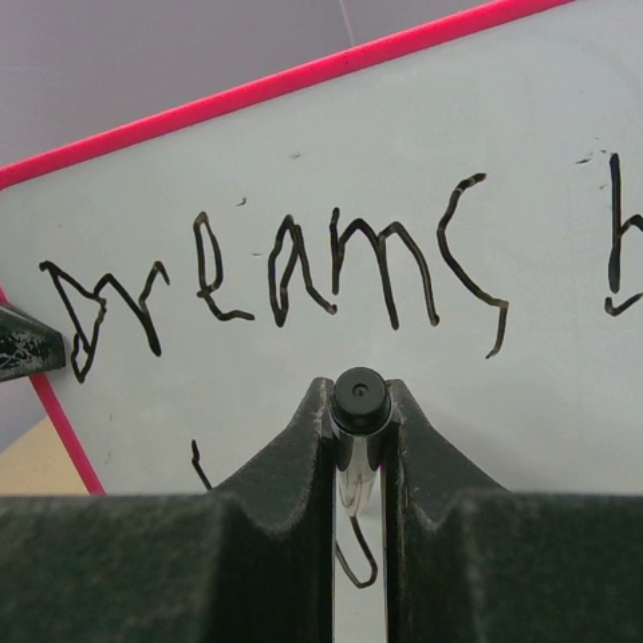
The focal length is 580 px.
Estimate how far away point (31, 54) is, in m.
0.498
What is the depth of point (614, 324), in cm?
17.9
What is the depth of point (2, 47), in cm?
48.3
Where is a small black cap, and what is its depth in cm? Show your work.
Location: (362, 401)
Opposite edges: (361, 367), (361, 434)
Size in the image = 434 - 367 = 67 px
True size ≈ 1.5 cm
Distance from the camera = focal length × true size / size in the image = 580 × 1.5 / 67 = 13.0 cm
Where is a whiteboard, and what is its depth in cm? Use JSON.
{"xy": [634, 107], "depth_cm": 15.9}
